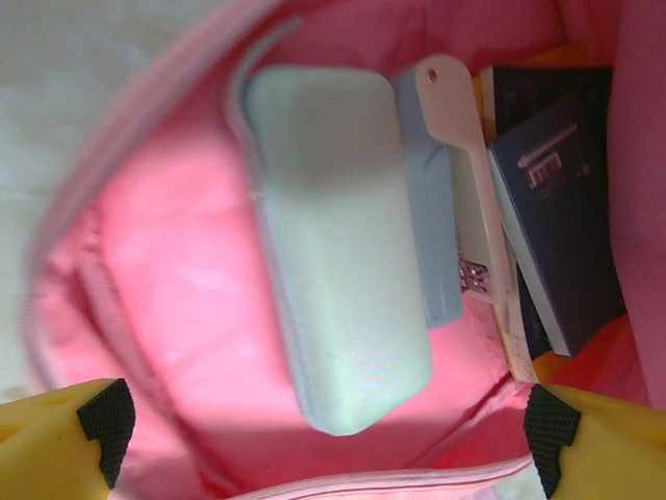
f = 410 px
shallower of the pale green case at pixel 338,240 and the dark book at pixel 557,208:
pale green case
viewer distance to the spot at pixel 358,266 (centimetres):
19.2
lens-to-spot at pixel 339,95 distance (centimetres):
18.7
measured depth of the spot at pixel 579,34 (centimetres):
27.7
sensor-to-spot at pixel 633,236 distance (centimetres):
24.5
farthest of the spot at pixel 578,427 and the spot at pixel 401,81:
spot at pixel 401,81
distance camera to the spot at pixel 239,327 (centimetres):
21.0
